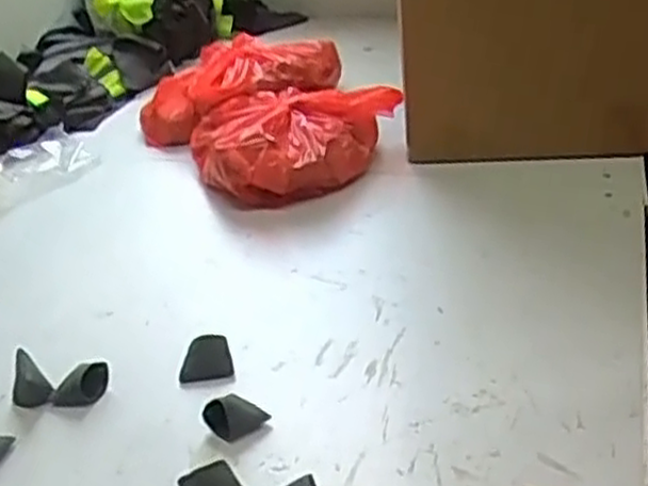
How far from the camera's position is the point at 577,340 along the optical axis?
0.662m

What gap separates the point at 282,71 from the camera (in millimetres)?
1047

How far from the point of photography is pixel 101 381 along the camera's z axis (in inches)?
26.45

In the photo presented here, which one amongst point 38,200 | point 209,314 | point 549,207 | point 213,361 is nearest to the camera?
point 213,361

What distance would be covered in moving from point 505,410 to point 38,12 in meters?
0.944

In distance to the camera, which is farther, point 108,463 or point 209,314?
point 209,314

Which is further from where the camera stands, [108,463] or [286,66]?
[286,66]

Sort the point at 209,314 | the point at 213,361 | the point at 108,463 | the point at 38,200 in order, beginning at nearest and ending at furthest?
1. the point at 108,463
2. the point at 213,361
3. the point at 209,314
4. the point at 38,200

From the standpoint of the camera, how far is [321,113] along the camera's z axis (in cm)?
93.6

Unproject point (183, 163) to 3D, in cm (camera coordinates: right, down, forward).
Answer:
(-17.0, -9.6, 100.0)

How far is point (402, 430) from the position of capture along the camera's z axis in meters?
0.606

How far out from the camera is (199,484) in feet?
1.813

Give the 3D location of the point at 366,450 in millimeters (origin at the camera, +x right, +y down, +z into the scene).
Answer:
(31, 150, 593)

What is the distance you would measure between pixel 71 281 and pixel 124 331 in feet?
0.360

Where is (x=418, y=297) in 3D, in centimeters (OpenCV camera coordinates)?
(8.4, 4.9, 72.8)

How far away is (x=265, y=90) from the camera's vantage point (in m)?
1.022

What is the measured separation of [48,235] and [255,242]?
0.763 ft

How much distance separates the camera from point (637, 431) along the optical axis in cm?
57.9

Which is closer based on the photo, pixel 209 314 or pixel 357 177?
pixel 209 314

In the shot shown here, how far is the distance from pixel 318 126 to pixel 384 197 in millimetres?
117

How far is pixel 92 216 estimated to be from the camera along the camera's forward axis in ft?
3.063

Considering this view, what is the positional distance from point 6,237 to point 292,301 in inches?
13.93

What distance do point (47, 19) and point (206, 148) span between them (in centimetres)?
44.5
